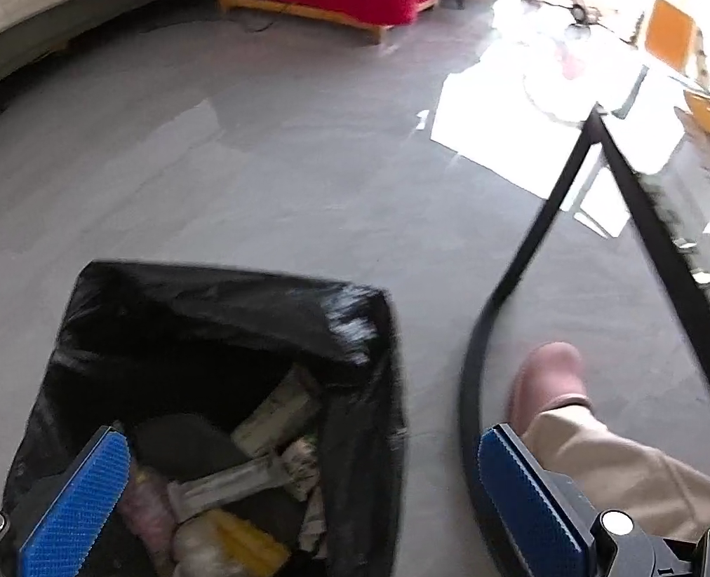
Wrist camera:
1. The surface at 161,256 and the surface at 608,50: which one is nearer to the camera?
surface at 161,256
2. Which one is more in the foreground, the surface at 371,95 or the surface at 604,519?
surface at 604,519
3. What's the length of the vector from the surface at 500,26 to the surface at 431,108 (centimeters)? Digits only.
110.7
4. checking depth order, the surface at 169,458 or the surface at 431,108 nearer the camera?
surface at 169,458
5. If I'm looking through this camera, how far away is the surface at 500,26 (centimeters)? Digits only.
168.6
